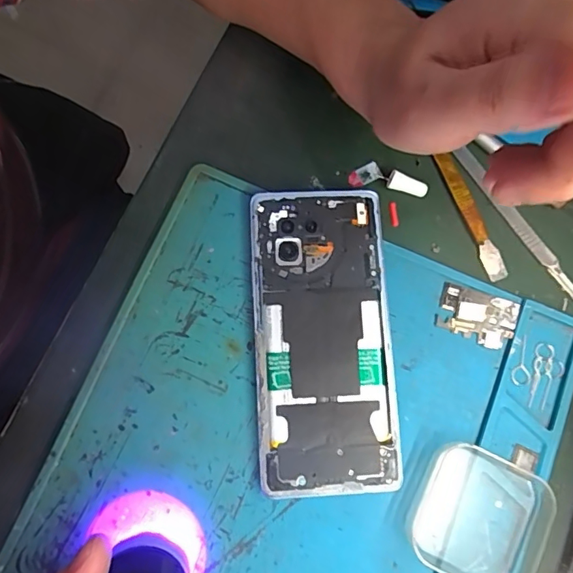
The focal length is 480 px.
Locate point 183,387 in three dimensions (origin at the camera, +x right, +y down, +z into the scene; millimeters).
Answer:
(-56, 55, 261)

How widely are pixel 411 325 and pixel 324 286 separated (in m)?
0.055

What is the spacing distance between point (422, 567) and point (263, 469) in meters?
0.097

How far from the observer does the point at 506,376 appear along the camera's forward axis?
270mm

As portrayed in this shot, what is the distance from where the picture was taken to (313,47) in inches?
9.38

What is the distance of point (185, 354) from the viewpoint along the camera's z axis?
0.866 ft

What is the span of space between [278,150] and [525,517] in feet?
0.803

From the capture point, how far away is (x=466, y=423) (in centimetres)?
26.5

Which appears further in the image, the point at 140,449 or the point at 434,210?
the point at 434,210

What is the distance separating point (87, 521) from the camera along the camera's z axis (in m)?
0.246

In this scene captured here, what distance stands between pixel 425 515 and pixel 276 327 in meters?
0.124

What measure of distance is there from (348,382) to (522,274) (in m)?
0.124

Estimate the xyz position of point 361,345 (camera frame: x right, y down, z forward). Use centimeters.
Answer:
(4.1, 3.2, 26.0)

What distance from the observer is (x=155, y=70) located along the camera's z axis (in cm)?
112.8

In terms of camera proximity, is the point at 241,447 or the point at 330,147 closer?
the point at 241,447

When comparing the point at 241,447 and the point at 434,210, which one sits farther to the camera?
the point at 434,210

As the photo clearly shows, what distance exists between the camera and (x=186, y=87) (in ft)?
3.703

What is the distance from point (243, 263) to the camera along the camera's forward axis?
275 mm

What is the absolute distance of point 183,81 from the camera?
3.712 feet

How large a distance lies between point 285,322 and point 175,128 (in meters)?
0.136

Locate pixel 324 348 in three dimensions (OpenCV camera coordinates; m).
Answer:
(0.021, 0.034, 0.259)
